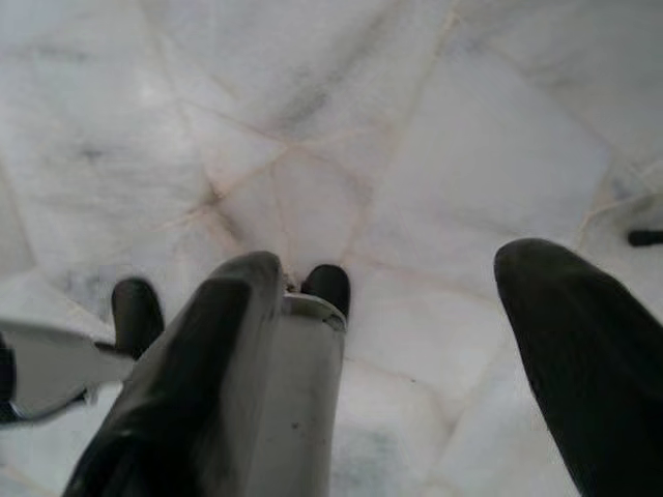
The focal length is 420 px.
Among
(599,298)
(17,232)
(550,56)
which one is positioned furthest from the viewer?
(17,232)

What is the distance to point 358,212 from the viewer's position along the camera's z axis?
61.9 centimetres

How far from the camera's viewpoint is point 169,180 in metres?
0.642

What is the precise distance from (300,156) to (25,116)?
0.442m

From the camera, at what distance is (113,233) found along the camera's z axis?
653 mm

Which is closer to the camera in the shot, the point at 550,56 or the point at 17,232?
the point at 550,56

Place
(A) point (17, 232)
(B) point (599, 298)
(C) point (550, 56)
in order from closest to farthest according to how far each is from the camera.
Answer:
(B) point (599, 298)
(C) point (550, 56)
(A) point (17, 232)

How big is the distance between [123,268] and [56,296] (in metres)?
0.124

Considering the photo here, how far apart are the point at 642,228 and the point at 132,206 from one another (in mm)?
764

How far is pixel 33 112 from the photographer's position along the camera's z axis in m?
0.655

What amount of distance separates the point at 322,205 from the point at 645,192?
18.45 inches

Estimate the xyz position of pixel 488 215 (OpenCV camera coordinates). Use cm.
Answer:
(23.4, -3.9, 60.3)

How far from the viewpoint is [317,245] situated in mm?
628

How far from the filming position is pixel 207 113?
2.070 feet

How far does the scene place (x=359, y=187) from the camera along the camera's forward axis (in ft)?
2.020

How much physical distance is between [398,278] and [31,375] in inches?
17.70

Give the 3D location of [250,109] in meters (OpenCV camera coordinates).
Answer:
(-0.115, -0.200, 0.625)

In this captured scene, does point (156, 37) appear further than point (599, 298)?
Yes

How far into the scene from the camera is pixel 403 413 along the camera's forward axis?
25.05 inches

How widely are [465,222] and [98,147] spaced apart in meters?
0.571

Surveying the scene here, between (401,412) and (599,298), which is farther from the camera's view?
(401,412)

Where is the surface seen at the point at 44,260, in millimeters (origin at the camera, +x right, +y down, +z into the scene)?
(-452, 28, 665)

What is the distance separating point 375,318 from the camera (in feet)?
2.062
